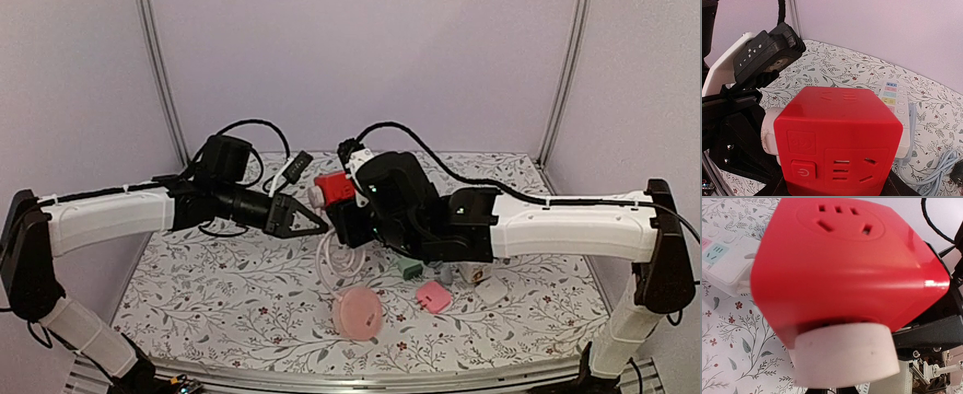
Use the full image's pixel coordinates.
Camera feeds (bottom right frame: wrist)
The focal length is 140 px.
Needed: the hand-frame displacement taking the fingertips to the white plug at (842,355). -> Right 3 millimeters / up 56 millimeters / back 37 millimeters
